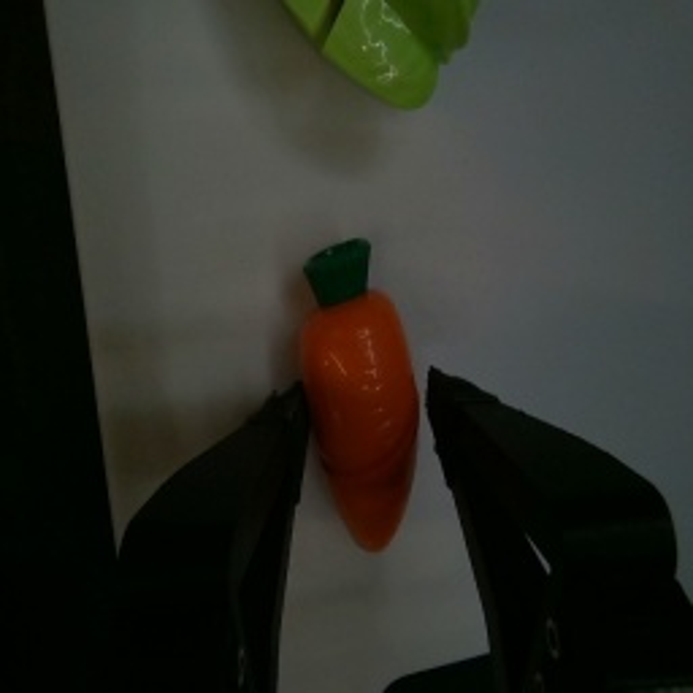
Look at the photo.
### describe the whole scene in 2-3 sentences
The view is dim, looking at a whitish surface with a dark area along the left side. Two black gripper fingers come in from the bottom on either side of an orange toy carrot with a green top. A shiny lime green object is partly cut off at the top edge.

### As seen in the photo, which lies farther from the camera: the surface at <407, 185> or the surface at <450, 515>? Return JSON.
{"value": "surface at <450, 515>"}

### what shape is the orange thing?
Rounded, tapering to a blunt tip

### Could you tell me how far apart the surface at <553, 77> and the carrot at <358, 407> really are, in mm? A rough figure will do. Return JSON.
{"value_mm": 119}

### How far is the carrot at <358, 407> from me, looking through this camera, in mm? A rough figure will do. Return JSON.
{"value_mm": 124}

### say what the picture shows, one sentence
A glossy toy carrot sits on a pale surface between two black gripper fingers, with part of a bright green object at the top edge.

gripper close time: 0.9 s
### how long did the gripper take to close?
0.9 s

